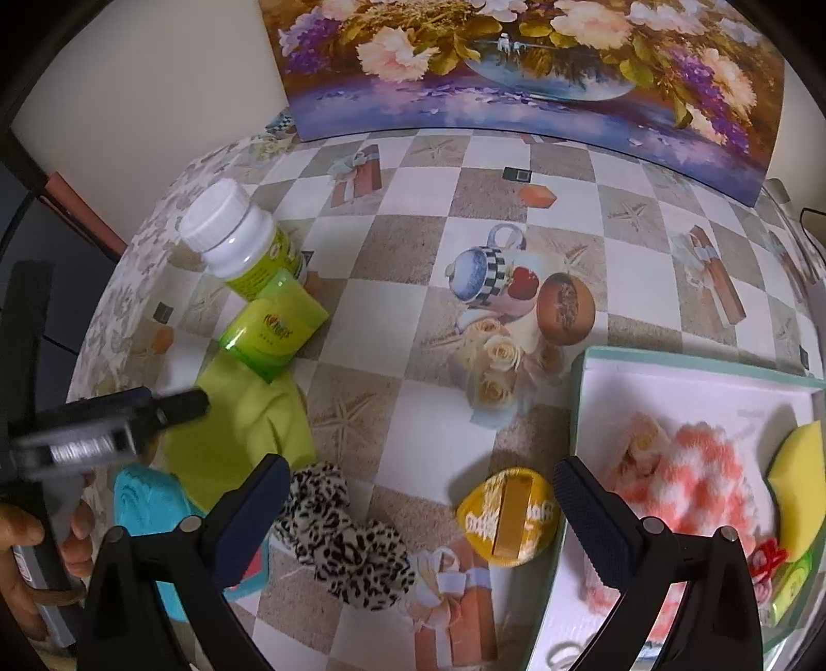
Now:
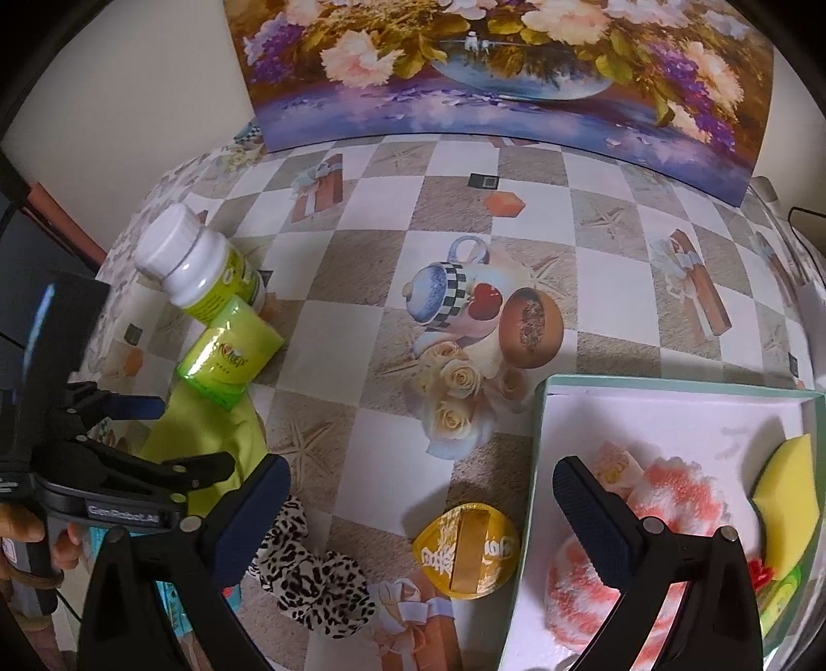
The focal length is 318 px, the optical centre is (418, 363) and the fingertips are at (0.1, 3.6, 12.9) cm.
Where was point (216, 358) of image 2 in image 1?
[260, 329]
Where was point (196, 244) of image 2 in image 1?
[246, 218]
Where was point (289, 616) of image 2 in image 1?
[327, 588]
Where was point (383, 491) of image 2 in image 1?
[426, 460]
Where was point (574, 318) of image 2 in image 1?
[604, 302]
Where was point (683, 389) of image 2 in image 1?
[704, 368]
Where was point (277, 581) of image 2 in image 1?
[319, 549]
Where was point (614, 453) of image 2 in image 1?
[644, 422]
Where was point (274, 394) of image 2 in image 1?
[316, 367]
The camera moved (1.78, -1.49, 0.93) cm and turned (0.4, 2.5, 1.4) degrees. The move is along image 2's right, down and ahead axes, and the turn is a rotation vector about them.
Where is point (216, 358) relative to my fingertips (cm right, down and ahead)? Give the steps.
Match in image 1: (260, 329)
Lens distortion: too large to triangulate
Depth ~ 16.9 cm
Right of the camera ~ -12.6 cm
Down from the camera ~ -0.3 cm
From the fingertips = (right, down, depth) - fingertips = (-12.6, -0.3, 16.9) - (0.1, 3.6, 12.9) = (-12.7, -3.9, 4.0) cm
Between the fingers? no
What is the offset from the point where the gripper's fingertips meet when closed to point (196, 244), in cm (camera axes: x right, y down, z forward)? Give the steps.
Match in image 1: (246, 218)
Lens distortion: too large to triangulate
Depth ~ 14.7 cm
Right of the camera ~ -13.4 cm
Down from the camera ~ -7.2 cm
From the fingertips = (right, down, depth) - fingertips = (-13.4, -7.2, 14.7) - (0.1, 3.6, 12.9) = (-13.5, -10.8, 1.8) cm
Between the fingers? no
